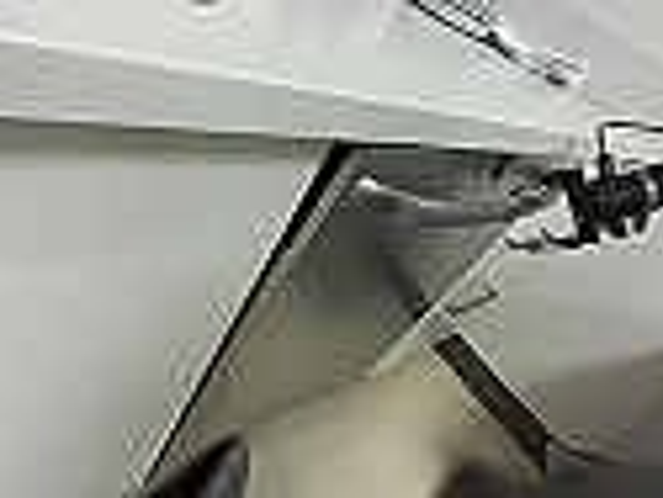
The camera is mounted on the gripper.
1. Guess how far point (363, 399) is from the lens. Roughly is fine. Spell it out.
One hundred thirty-five centimetres
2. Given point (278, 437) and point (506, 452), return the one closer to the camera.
Point (278, 437)
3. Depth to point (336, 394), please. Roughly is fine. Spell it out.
One hundred thirty-two centimetres
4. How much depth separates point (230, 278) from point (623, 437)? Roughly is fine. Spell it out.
Eighty-two centimetres
